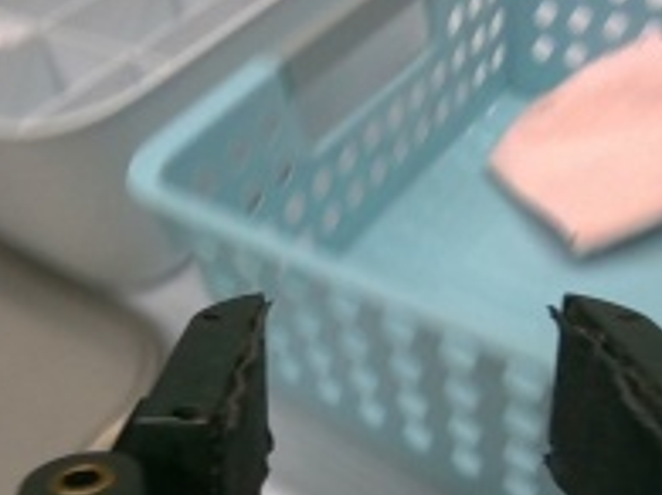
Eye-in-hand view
How far away from the viewer does the spot at 398,415 sit?
around 7.5 inches
Please tell me the depth of the spot at 117,218 as seen from the camera.
around 10.0 inches
Check: the spot at 103,364 nearer than 20 inches to camera?
yes
Which is nearest the camera out of the spot at 558,130 and the spot at 208,147?
the spot at 208,147
Is the separation between the spot at 39,418 and the camera under 20 inches?
yes
Has the spot at 622,144 got more than 26 inches of space between it and the camera?
no
What distance is there between the spot at 39,418 and the spot at 558,130?
around 8.5 inches
Can you estimate how far the spot at 117,218 is from the spot at 103,364?
around 2.0 inches
